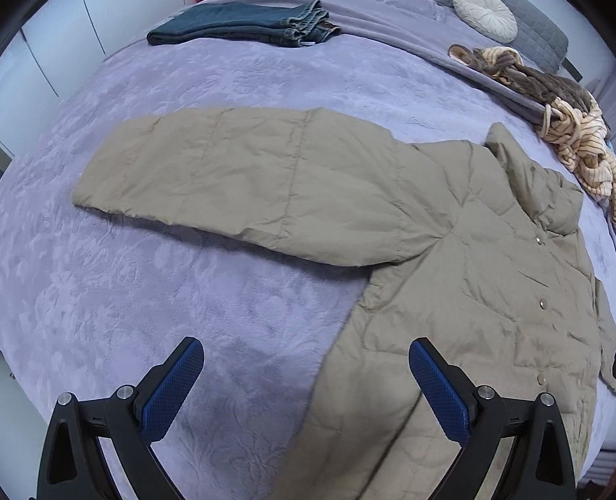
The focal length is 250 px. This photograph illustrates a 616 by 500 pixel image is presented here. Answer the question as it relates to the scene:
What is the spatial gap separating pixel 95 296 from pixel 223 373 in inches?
6.82

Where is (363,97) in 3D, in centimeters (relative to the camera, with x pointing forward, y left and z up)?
(31.1, -8.0, 22.4)

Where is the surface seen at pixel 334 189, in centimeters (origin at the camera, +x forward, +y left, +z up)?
(22.5, -2.4, 5.6)

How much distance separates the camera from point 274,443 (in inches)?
6.58

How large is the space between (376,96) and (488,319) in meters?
0.338

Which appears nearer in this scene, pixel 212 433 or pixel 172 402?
pixel 172 402

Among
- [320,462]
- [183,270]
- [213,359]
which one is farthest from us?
[183,270]

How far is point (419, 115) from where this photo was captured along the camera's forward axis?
1.058 ft

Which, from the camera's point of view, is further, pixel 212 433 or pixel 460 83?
pixel 460 83

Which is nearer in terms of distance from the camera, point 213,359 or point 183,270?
point 213,359

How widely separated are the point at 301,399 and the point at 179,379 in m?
0.140

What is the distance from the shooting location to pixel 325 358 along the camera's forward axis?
18.8cm

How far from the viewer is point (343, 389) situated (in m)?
0.171

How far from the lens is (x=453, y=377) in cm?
7.1

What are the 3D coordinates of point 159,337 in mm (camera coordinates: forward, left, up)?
(192, 138, -79)

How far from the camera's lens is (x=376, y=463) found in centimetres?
14.3

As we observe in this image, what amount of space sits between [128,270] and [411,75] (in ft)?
1.797

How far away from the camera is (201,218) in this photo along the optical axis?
216 mm

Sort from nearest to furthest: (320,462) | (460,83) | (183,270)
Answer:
(320,462)
(183,270)
(460,83)

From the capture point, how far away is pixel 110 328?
0.189m

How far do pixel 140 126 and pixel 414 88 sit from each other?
17.50 inches

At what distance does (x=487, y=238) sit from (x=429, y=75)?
381mm

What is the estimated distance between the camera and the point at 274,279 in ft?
0.733
